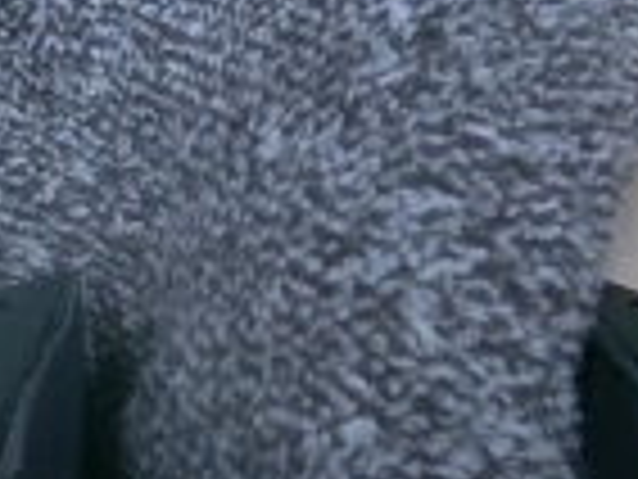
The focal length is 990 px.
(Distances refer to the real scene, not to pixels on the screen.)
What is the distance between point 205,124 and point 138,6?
0.019 m

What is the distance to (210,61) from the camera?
0.103 metres

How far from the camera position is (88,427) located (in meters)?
0.090

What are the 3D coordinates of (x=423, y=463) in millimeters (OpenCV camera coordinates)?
(8, 17, 75)

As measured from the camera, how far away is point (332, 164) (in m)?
0.091

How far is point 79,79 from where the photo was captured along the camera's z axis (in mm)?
107

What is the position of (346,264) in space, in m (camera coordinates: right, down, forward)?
(0.002, 0.002, 0.084)

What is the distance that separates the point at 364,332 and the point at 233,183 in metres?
0.022

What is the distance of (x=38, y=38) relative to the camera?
0.110m

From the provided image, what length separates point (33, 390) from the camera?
76mm

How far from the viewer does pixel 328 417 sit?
0.077 m

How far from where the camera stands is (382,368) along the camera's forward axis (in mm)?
79

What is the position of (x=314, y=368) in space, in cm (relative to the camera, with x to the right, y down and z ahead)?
(-0.1, 1.0, 7.9)

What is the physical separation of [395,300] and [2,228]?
0.044 meters

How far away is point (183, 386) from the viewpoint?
0.282 ft

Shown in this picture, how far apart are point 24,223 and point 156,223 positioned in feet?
0.049
